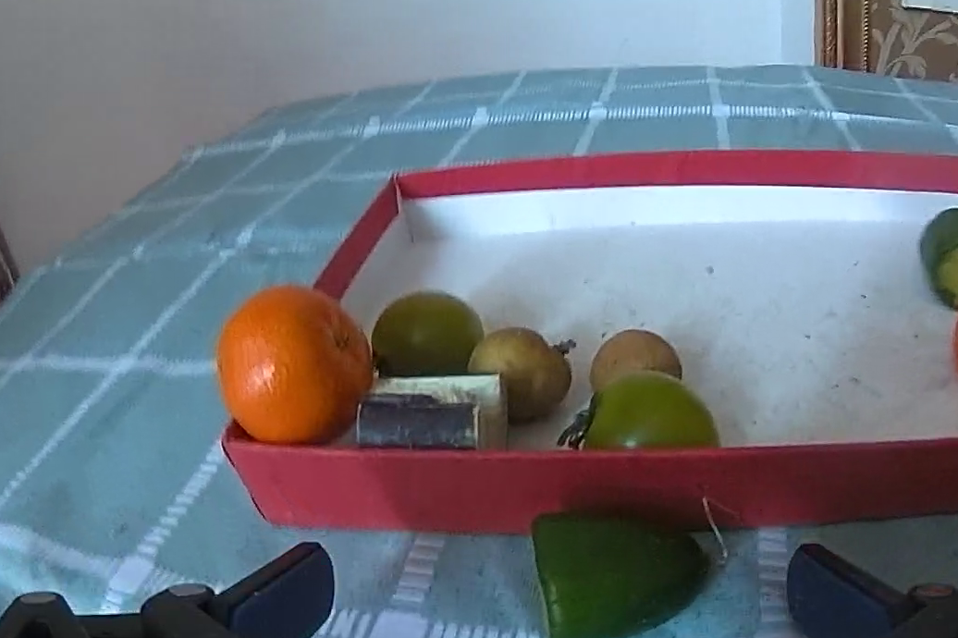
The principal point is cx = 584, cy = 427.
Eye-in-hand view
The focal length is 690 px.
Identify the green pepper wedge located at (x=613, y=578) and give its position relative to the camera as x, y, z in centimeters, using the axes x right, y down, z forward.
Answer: 1.1, 4.0, 13.7
